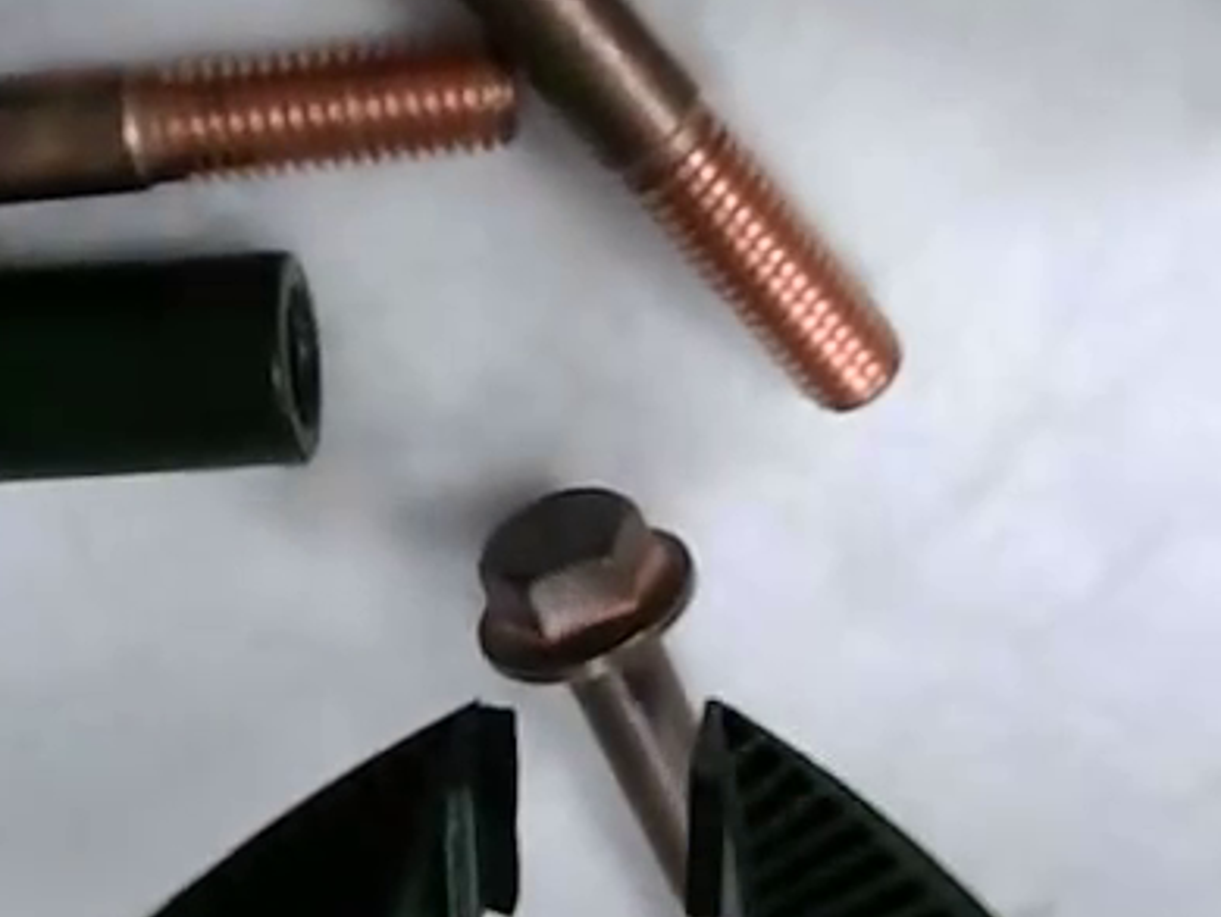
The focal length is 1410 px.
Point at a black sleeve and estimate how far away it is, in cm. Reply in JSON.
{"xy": [89, 370], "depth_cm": 12.4}
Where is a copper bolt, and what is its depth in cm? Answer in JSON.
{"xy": [593, 593], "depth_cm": 13.6}
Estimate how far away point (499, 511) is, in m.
0.150
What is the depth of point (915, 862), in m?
0.111
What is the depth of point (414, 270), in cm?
14.0
